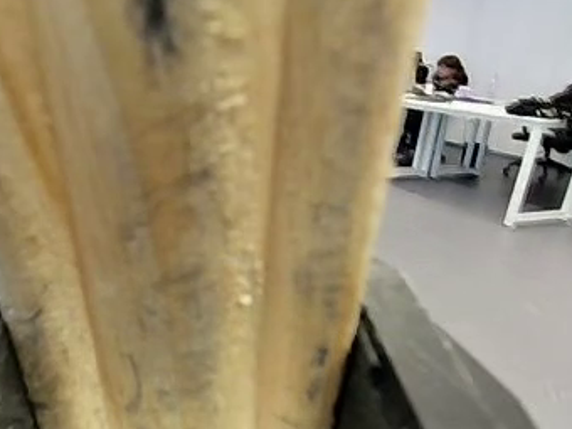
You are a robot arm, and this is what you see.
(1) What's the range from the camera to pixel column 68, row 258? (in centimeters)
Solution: roughly 5.8 cm
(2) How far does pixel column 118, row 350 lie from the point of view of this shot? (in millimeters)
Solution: roughly 62 mm
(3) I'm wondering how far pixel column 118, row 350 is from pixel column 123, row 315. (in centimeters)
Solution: roughly 0.6 cm
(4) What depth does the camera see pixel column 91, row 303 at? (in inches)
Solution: roughly 2.4 in
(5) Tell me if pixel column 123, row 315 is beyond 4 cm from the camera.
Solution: yes
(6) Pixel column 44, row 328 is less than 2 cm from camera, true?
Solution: no
